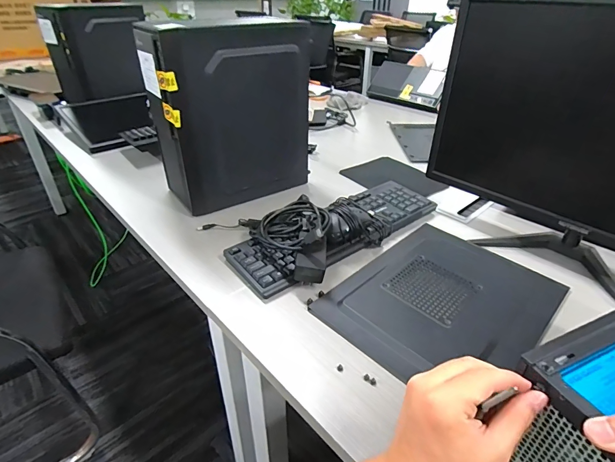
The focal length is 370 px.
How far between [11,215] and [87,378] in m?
1.389

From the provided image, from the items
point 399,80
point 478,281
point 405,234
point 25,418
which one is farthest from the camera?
point 399,80

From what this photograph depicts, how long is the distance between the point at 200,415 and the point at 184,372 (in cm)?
18.4

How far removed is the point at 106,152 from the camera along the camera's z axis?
105.1 cm

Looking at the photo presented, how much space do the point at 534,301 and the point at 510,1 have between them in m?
0.478

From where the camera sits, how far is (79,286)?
1.606m

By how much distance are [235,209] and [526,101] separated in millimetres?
612

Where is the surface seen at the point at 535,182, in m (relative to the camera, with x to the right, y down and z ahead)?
(0.444, -0.094, 0.715)

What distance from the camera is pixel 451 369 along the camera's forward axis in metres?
0.278

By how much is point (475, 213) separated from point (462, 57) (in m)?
0.323

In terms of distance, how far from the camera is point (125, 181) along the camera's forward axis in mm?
1017

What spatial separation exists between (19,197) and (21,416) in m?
1.538

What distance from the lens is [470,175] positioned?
75.5cm

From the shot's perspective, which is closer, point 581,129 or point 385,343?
point 385,343

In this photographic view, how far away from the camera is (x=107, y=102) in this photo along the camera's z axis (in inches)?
50.62

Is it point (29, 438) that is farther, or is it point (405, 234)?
point (29, 438)

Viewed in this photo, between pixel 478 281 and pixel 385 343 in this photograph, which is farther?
pixel 478 281

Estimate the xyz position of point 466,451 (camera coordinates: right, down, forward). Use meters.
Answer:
(0.107, 0.148, 0.247)

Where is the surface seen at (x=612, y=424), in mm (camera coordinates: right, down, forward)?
(195, 123, 235)

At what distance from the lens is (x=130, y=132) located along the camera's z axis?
3.331 ft

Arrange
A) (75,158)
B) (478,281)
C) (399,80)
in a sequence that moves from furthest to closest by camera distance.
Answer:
(399,80) → (75,158) → (478,281)

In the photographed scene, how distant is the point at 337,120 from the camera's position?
1314mm

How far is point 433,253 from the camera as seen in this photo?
0.650 metres
